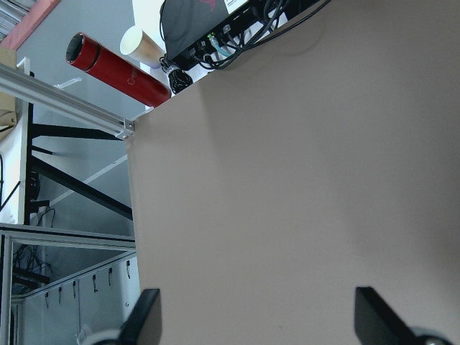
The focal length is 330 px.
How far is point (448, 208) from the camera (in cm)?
38.6
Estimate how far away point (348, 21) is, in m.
0.54
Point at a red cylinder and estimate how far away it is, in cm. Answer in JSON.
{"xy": [90, 57], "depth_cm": 64.1}
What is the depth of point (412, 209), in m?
0.41
